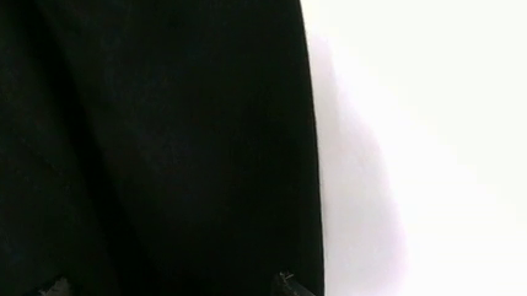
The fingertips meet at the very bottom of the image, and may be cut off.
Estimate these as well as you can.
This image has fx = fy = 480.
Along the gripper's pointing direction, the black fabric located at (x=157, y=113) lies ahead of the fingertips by 3.9 centimeters.
